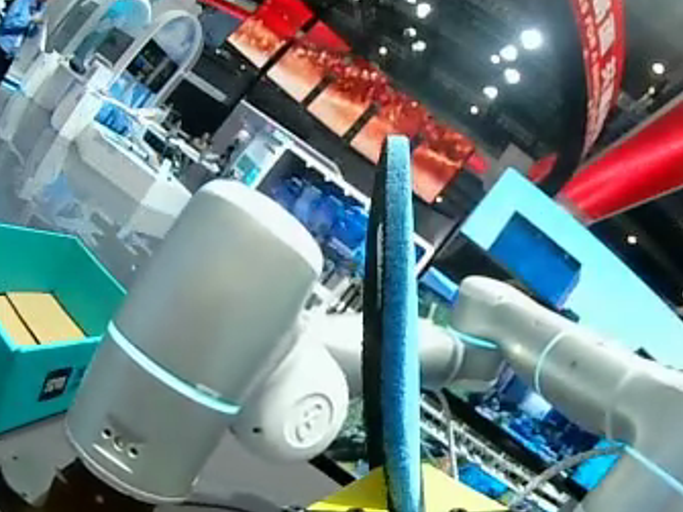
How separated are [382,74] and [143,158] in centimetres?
362.6

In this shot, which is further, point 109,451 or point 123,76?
point 123,76

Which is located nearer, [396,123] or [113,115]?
[113,115]

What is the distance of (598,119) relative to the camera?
4.366 meters

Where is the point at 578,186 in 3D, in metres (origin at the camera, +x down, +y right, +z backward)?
(-0.998, 3.047, -5.035)

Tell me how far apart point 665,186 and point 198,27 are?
20.157 ft

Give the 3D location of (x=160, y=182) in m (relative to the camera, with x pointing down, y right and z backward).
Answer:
(-0.931, -2.242, -4.930)

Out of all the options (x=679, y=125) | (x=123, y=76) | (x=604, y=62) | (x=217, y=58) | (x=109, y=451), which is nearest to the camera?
(x=109, y=451)

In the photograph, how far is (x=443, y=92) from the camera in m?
6.118

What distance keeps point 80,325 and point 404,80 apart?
629.1 centimetres

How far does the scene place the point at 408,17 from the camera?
5440 mm

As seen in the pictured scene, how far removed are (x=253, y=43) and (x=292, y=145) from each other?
187.2 centimetres

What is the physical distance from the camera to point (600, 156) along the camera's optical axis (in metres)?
4.580

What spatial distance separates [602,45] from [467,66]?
215.6 cm

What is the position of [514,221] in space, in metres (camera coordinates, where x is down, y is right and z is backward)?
(-0.209, 0.953, -2.268)

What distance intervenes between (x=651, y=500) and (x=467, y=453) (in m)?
2.249

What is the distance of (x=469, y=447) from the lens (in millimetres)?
2266

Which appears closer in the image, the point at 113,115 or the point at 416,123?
the point at 113,115

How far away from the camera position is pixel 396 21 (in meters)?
5.703

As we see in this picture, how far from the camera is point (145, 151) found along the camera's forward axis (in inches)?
198.94

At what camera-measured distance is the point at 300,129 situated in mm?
6189

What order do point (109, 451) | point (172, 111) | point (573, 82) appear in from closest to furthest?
point (109, 451), point (573, 82), point (172, 111)

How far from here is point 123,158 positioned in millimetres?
4714
